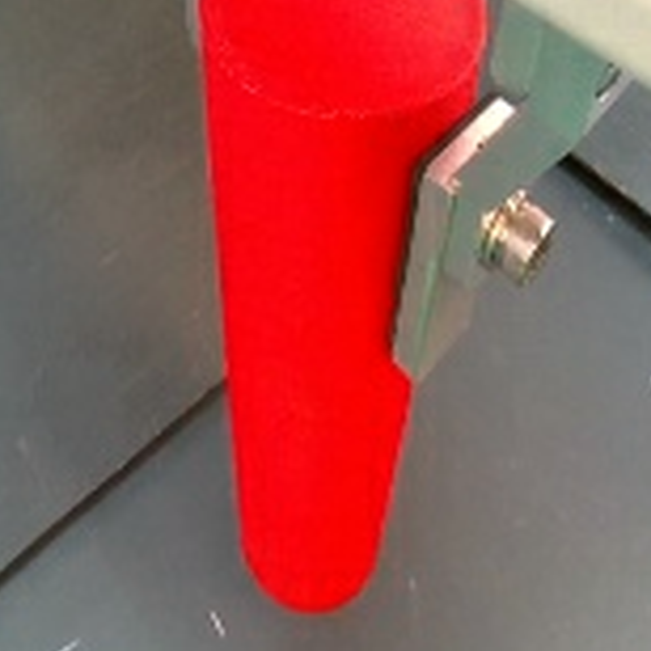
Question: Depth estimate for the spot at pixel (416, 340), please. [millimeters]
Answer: I'd estimate 130 millimeters.

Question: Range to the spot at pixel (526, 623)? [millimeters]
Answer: 219 millimeters, roughly.

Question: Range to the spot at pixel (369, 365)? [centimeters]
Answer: It's roughly 14 centimeters from the lens.

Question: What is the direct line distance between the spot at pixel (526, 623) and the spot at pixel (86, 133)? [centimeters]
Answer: Around 19 centimeters, point to point.

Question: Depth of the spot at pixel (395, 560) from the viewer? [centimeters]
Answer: Approximately 23 centimeters.

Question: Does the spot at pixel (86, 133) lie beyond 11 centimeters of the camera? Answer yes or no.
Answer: yes

